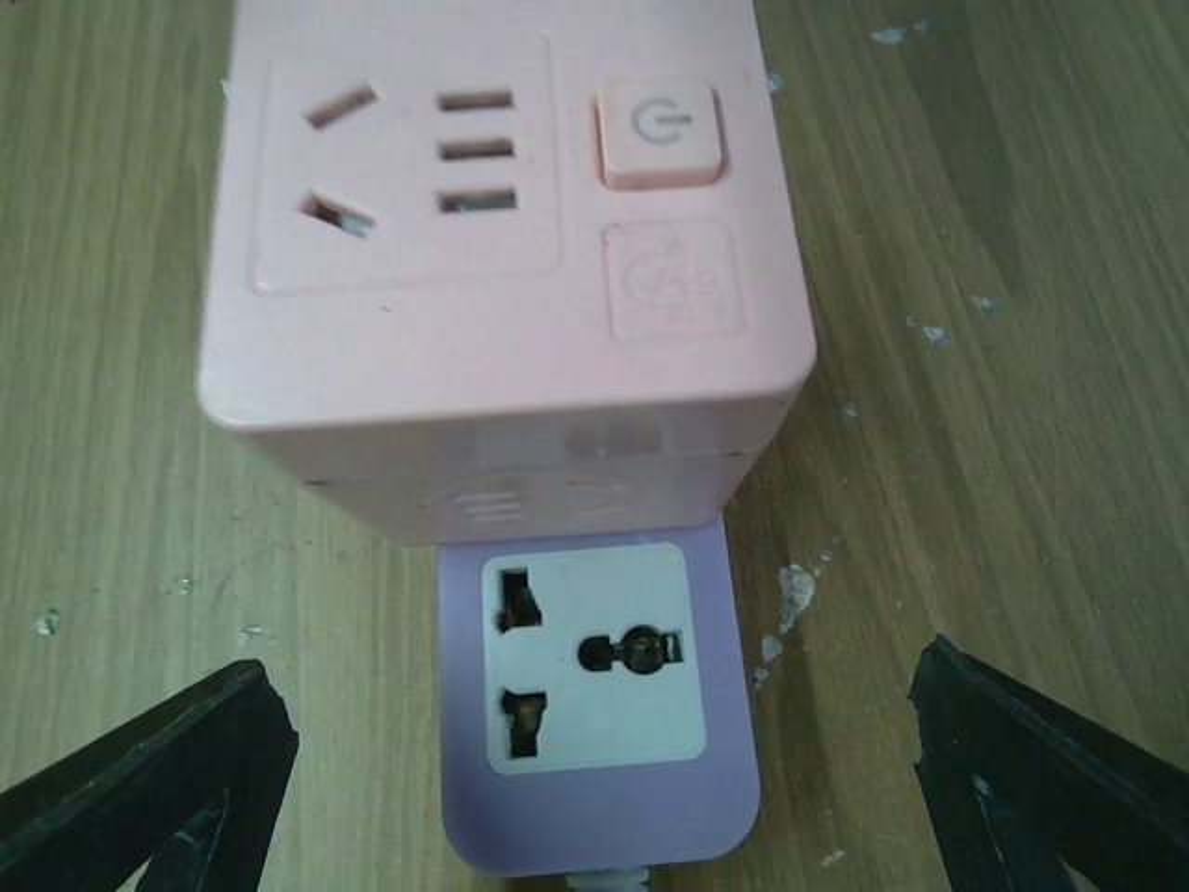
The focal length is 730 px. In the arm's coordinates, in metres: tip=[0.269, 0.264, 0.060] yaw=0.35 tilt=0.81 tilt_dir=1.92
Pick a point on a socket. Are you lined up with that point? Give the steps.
Socket: pixel (587, 630)
Spot straight below the gripper: (600, 701)
Error right in the picture ≈ -0.002 m
Error up in the picture ≈ 0.011 m
Picture right, in the arm's axes = (cos(yaw), sin(yaw)) = (cos(0.35), sin(0.35)) = (0.939, 0.343)
Picture up, in the arm's axes = (-sin(yaw), cos(yaw)) = (-0.343, 0.939)
Move = error right * picture right + error up * picture up = -0.002 * (0.939, 0.343) + 0.011 * (-0.343, 0.939) = (-0.006, 0.010) m
New position = tip + move = (0.269, 0.264) + (-0.006, 0.010) = (0.263, 0.274) m
Distance to move = sqrt((-0.006)^2 + 0.010^2) = 0.012 m
Lined up (within 0.02 m)? 0.012 < 0.02, so yes
